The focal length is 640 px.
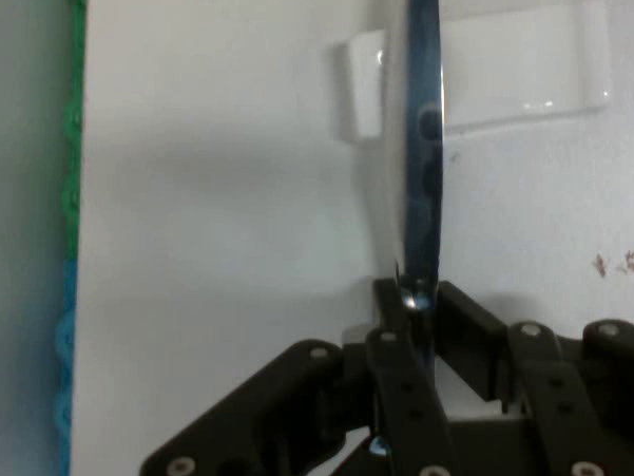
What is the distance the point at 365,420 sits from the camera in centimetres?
14.7

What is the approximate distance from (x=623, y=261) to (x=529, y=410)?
0.333 ft

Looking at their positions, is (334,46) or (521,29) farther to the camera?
(334,46)

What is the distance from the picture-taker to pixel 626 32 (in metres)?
0.19

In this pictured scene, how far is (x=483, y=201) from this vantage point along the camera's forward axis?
0.652 ft

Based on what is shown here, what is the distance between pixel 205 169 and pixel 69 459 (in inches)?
4.56

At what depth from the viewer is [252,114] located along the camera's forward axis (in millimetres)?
208

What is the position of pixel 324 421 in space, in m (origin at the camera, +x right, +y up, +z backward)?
(0.002, -0.041, -0.142)

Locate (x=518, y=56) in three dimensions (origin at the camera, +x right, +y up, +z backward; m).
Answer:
(0.055, 0.050, -0.177)

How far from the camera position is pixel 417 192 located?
174 mm

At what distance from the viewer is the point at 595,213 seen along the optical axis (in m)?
0.20

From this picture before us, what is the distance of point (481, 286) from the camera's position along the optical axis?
0.20 m

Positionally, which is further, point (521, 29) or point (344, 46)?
point (344, 46)

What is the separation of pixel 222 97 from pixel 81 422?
123 millimetres

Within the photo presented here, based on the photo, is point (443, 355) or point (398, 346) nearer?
point (398, 346)

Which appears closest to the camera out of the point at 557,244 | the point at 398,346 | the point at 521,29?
the point at 398,346

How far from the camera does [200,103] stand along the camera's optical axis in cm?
21.0

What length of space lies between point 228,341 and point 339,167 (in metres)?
0.07

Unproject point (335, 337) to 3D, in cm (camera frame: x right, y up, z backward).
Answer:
(0.6, -3.3, -21.0)

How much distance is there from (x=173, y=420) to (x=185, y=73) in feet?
0.39

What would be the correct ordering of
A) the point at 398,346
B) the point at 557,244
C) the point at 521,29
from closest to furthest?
the point at 398,346 → the point at 521,29 → the point at 557,244

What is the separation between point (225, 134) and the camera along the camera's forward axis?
0.688 feet

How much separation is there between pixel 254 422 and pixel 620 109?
146mm
